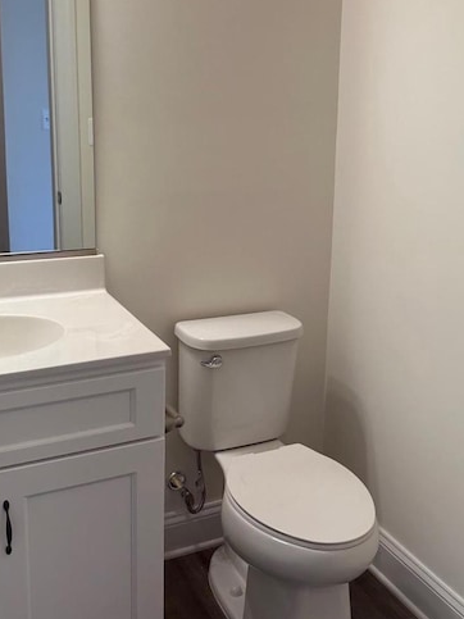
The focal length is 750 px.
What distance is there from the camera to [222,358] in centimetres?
210

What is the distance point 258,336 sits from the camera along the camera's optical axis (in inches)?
83.0

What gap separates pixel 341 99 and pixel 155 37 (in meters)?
0.61

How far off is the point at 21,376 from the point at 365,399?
1166 millimetres

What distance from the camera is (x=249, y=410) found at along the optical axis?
7.15 ft

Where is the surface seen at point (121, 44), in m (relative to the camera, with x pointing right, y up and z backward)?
(-0.29, 0.70, -1.95)

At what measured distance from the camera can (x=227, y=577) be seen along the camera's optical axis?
7.34 feet

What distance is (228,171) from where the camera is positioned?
2.17m

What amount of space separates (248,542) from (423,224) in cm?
91

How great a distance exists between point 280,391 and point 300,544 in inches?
21.5

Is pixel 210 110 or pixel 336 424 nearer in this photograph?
pixel 210 110

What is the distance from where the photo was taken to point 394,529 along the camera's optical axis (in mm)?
2268

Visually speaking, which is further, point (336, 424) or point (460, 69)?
point (336, 424)

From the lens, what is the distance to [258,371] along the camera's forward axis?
2.16 meters

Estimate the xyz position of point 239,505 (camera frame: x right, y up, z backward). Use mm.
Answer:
(20, -464, -1868)

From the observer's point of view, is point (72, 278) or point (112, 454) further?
point (72, 278)

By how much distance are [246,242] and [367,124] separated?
50 centimetres

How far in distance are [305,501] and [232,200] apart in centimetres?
87

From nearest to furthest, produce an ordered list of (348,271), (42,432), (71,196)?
(42,432)
(71,196)
(348,271)

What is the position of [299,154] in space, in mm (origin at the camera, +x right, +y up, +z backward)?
(205, 473, -2259)

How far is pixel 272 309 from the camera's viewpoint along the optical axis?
2357 millimetres

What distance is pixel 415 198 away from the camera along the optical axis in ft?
6.53

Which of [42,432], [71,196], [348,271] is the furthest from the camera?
[348,271]
